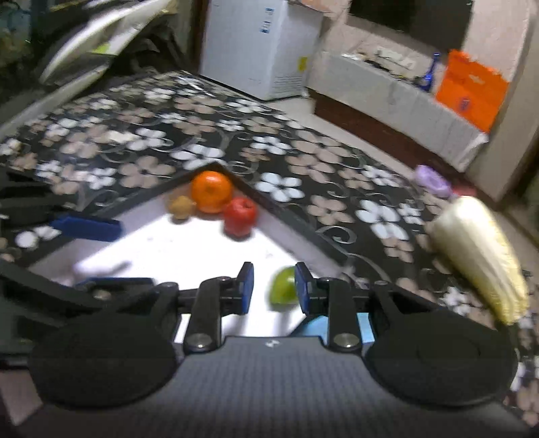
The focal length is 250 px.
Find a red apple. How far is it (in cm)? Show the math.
Location: (240, 213)
Opposite edges: (230, 235), (248, 198)
Size in the image = √((248 - 230)² + (235 - 198)²) = 41 px
True size ≈ 3.9 cm
Depth = focal length × true size / size in the image = 250 × 3.9 / 41 = 23.8 cm
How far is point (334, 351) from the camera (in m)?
0.054
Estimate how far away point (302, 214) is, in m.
0.295
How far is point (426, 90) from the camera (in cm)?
139.2
